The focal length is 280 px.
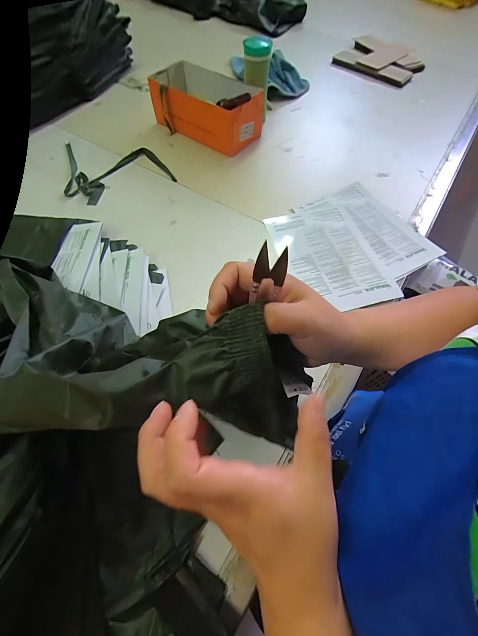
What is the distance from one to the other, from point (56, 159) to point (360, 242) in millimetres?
833

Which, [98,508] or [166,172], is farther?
[166,172]

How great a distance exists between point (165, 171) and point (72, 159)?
267mm

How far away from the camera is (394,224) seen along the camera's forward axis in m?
0.699

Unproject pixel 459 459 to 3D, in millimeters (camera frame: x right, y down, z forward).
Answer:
(114, 73, 144)

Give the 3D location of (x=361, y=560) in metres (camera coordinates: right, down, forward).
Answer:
(0.068, 0.134, 0.154)

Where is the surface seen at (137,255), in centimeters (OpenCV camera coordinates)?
(-21.0, -13.0, 57.9)

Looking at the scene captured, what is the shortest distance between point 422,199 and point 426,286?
1.593 feet

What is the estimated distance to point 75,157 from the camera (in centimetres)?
76.6

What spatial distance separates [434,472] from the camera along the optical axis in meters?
0.150

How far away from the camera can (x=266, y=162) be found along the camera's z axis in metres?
0.823

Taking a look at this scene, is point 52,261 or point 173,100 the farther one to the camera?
point 173,100

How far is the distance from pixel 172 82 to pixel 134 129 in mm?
165

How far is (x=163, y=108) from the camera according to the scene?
776 millimetres

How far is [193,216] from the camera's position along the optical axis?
0.660 meters

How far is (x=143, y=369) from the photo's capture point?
21.4cm

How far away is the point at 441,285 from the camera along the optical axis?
1.154 meters

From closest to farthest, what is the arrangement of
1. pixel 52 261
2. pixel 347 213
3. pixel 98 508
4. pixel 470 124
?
1. pixel 98 508
2. pixel 52 261
3. pixel 347 213
4. pixel 470 124

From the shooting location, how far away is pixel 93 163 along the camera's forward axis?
747mm

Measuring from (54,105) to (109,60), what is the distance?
0.756ft

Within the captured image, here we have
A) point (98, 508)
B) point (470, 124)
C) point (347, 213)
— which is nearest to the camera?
point (98, 508)

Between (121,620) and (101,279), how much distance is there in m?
0.501
